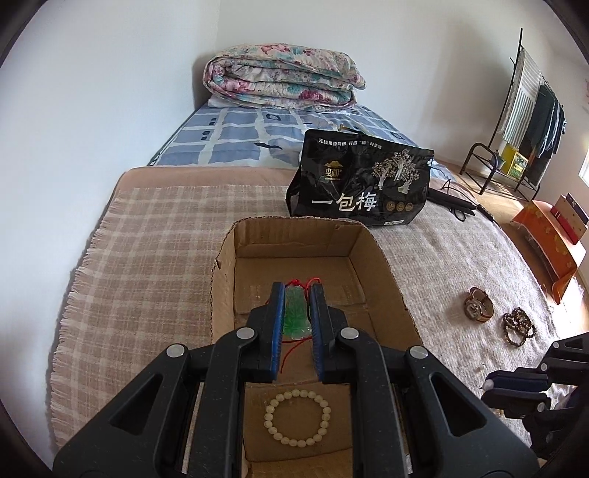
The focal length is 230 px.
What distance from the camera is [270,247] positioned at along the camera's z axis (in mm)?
283

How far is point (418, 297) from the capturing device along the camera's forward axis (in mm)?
280

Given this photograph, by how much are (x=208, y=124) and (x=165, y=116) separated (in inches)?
7.31

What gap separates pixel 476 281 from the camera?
30.8cm

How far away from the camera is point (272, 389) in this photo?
0.175 m

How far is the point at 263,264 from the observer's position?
28.1cm

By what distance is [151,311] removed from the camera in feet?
0.689

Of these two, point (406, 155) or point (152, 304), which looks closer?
point (152, 304)

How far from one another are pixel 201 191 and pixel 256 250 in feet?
0.605

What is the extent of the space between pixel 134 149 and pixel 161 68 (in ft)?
0.885

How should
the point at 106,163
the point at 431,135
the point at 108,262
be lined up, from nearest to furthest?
the point at 108,262 → the point at 106,163 → the point at 431,135

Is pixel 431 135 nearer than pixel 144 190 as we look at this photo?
No

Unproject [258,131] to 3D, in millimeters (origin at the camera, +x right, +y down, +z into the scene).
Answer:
(-119, -319, 668)

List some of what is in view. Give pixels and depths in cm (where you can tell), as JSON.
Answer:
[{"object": "folded floral quilt", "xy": [284, 77], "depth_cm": 84.0}, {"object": "clothes rack", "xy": [523, 121]}, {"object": "green jade pendant", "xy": [293, 313], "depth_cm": 11.6}, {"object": "cream bead bracelet", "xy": [296, 418]}, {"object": "open cardboard box", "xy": [225, 265], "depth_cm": 22.8}]

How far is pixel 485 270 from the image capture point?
0.331 metres

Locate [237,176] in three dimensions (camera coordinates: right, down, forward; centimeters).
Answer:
(-11.3, -11.0, 42.8)

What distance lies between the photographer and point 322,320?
3.50 inches
